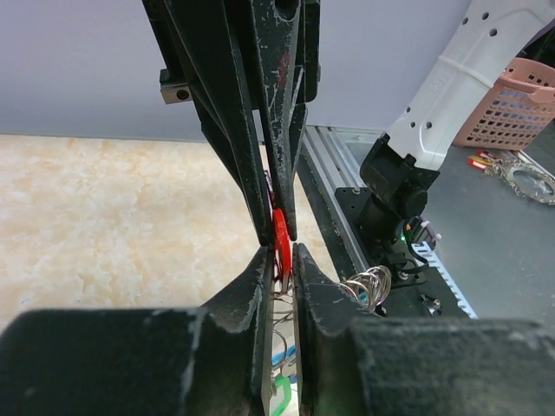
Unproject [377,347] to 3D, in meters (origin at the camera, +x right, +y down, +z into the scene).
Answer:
(0.009, 0.014, 0.033)

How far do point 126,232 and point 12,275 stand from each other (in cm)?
12.3

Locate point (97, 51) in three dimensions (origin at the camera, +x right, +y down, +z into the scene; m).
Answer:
(-0.298, -0.254, 0.541)

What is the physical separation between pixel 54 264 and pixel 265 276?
1.230 ft

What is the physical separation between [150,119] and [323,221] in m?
0.378

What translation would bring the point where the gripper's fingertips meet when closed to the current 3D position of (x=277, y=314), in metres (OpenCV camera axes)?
(-0.005, 0.101, 0.235)

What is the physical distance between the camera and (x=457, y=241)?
21.44 inches

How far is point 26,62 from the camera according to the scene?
53.2 centimetres

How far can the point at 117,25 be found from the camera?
20.62 inches

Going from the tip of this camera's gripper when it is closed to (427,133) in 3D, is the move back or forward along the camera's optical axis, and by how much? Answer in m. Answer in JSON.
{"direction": "forward", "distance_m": 0.230}

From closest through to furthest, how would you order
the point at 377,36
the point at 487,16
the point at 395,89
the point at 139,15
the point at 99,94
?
1. the point at 487,16
2. the point at 139,15
3. the point at 99,94
4. the point at 377,36
5. the point at 395,89

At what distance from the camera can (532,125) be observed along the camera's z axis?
0.768 m

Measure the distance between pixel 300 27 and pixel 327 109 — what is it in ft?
1.958

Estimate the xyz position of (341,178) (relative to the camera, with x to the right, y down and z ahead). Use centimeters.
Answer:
(10.8, -5.5, 61.6)

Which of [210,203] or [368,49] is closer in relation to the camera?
[210,203]

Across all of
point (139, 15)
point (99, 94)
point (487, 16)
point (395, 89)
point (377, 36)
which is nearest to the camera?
point (487, 16)

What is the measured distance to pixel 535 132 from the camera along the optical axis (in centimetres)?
79.2

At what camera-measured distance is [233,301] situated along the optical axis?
0.087 m

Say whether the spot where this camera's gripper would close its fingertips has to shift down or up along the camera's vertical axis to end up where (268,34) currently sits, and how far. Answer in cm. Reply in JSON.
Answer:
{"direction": "up", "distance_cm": 7.6}

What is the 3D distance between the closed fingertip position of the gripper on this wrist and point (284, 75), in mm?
73

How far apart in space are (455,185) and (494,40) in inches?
15.41

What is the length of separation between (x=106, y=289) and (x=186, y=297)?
0.289 ft

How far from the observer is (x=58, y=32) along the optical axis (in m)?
0.513

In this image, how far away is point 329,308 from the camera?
82 mm

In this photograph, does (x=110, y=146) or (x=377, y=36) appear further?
(x=377, y=36)

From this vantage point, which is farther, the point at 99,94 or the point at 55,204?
the point at 99,94

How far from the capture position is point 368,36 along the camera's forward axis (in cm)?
62.2
